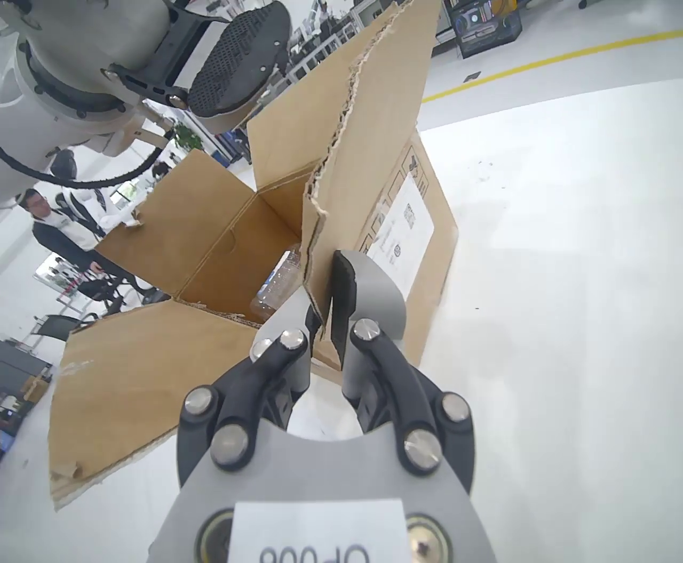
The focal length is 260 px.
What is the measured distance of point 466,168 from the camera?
0.404 metres

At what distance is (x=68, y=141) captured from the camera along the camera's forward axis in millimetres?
193

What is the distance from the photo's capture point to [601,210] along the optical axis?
0.799 ft

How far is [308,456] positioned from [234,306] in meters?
0.408

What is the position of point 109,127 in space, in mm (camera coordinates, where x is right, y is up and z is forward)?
(-168, 115, 188)

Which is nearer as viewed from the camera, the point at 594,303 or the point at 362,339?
the point at 362,339

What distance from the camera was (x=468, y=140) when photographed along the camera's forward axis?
0.447 m

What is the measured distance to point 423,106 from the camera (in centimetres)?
210.8

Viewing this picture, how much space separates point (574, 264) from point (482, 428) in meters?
0.181

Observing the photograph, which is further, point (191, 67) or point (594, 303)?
point (594, 303)

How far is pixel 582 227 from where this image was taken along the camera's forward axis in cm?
24.6

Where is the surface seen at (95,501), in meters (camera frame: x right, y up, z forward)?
(-1.491, -1.451, 1.509)

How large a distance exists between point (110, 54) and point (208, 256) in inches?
12.31

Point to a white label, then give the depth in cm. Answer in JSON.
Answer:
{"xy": [406, 234], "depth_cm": 21.7}

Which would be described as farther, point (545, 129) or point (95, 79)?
point (545, 129)

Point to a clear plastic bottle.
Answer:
(274,288)

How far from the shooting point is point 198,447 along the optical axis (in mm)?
61

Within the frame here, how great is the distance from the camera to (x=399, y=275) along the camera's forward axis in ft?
0.712

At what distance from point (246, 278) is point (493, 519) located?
1.360 ft
